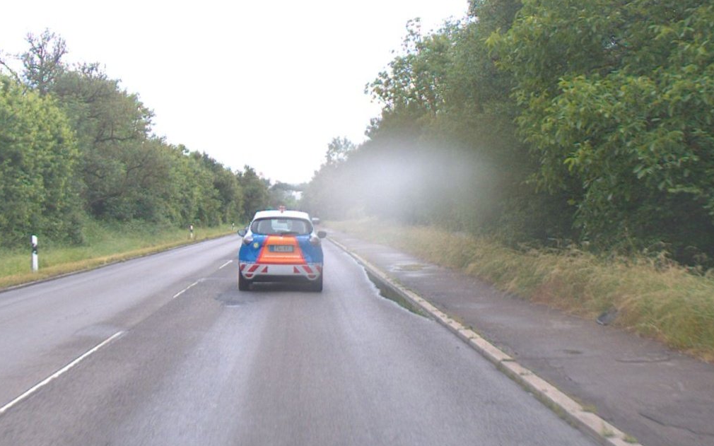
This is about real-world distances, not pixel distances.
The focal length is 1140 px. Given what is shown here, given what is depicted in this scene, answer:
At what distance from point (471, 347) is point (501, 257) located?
9.99m

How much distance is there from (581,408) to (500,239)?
17.1m

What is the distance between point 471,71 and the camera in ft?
87.1

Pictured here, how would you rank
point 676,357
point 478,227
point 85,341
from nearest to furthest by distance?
point 676,357 → point 85,341 → point 478,227

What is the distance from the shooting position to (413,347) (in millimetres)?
13211

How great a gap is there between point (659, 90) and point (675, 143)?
140 cm

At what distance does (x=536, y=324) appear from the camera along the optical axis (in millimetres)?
15167

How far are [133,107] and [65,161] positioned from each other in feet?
63.9

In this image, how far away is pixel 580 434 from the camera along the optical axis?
8.12 metres

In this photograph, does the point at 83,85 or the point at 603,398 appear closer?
the point at 603,398

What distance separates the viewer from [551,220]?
25.4 m

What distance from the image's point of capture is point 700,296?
11.9m

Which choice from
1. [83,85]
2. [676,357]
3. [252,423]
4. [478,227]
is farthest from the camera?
[83,85]

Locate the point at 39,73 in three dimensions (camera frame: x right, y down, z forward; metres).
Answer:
(-16.74, -7.50, 59.55)

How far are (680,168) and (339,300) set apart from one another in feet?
21.4

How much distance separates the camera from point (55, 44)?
201ft

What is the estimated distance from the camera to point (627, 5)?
1963cm

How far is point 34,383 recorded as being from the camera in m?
9.77

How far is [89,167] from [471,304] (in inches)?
1763

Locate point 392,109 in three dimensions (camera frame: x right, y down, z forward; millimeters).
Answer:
(2434, -7324, 77652)

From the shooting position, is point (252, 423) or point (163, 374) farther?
point (163, 374)

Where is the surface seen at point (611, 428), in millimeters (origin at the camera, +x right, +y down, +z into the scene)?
(1720, 1320, 7775)

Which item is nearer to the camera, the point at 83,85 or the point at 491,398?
the point at 491,398
